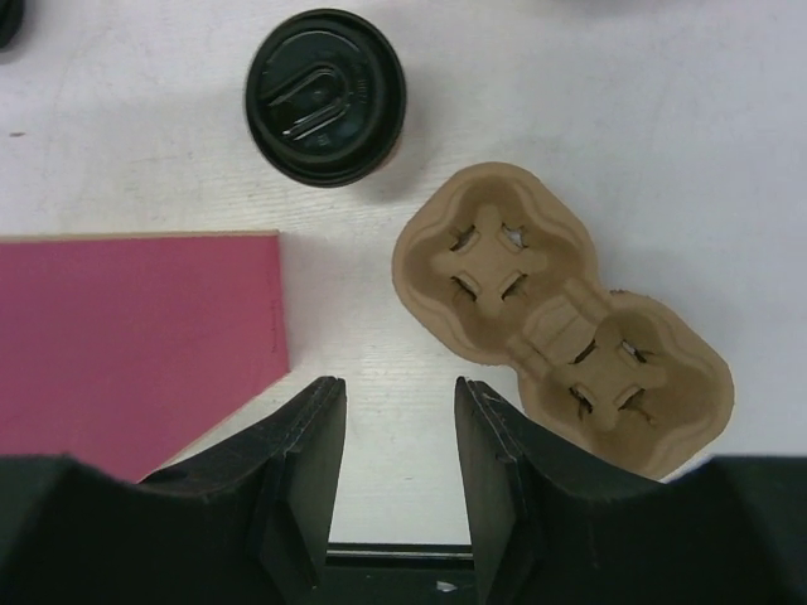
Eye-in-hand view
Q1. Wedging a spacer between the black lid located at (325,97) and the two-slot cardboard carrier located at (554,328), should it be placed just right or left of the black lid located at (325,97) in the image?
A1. right

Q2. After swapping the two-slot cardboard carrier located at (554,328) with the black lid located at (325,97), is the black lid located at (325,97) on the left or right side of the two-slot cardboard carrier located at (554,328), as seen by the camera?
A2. right

